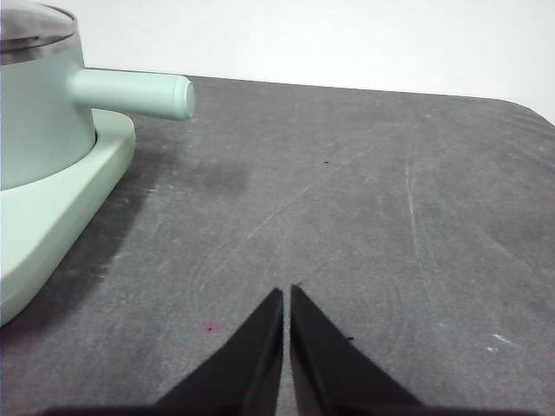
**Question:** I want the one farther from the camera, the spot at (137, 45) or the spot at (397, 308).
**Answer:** the spot at (137, 45)

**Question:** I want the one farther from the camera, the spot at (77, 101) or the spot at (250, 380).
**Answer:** the spot at (77, 101)

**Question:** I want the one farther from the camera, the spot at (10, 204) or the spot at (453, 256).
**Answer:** the spot at (453, 256)

